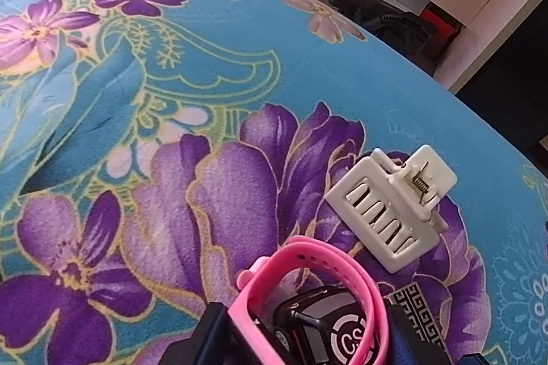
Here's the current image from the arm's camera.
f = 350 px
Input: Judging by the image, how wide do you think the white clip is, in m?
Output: 0.054 m
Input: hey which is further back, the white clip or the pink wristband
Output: the white clip
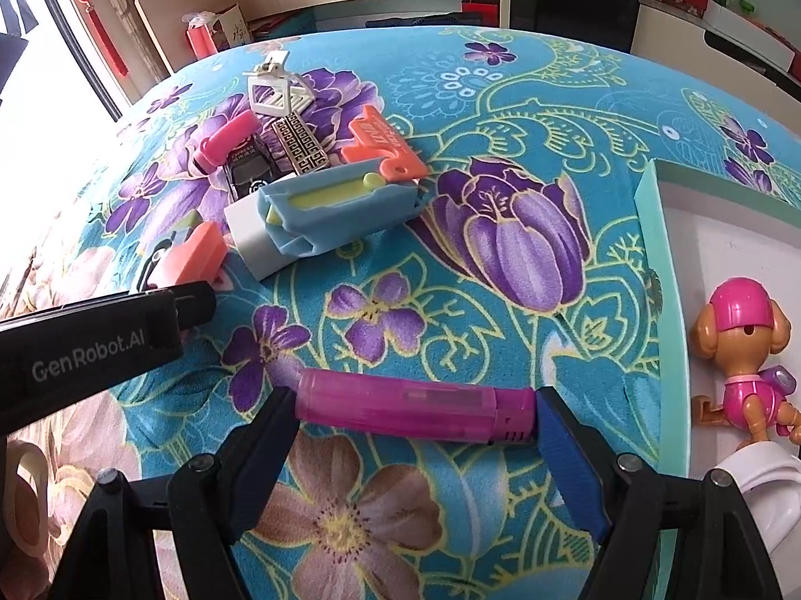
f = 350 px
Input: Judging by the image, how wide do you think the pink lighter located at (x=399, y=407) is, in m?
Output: 0.019 m
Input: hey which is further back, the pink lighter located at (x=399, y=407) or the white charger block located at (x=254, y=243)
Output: the white charger block
